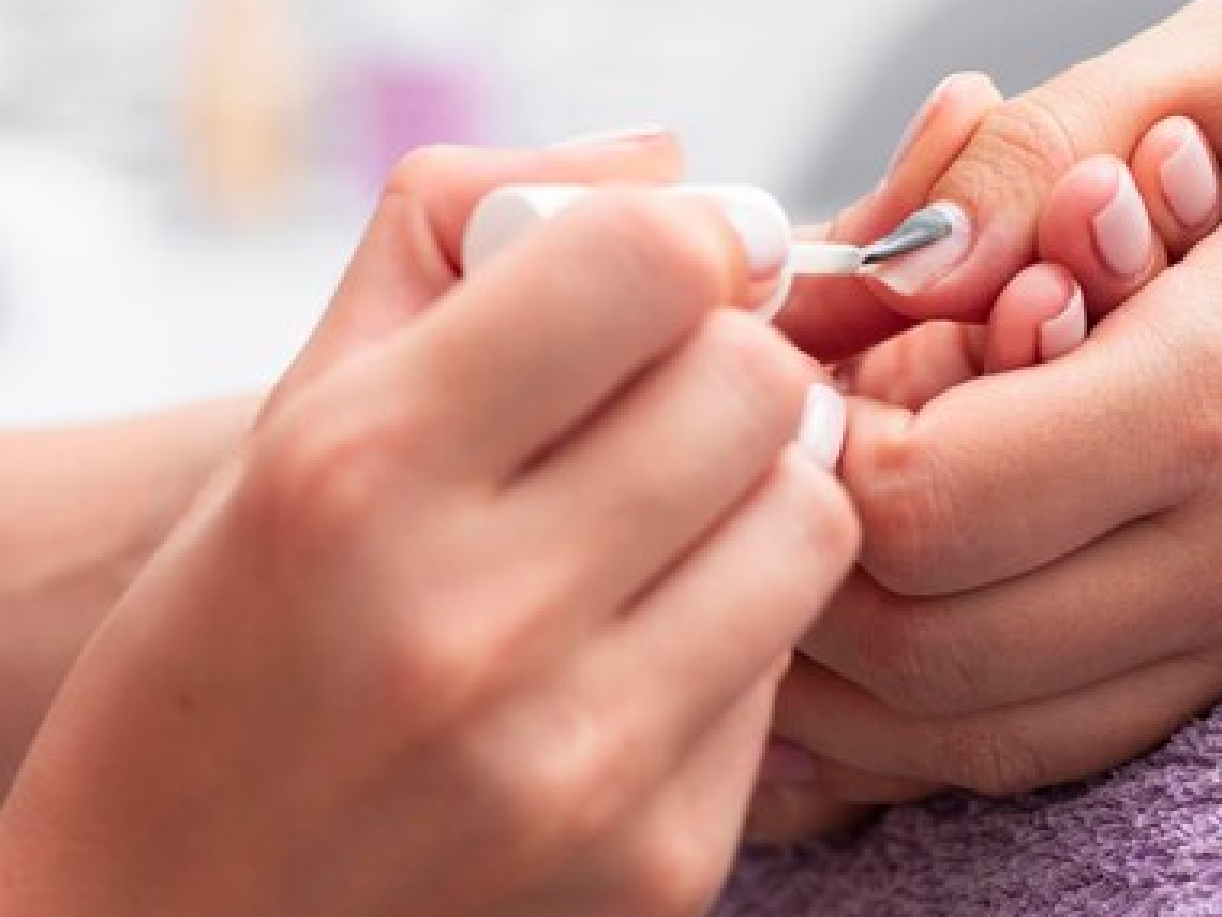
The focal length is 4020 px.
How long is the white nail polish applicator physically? Approximately 63 mm
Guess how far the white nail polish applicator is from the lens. Approximately 532 mm
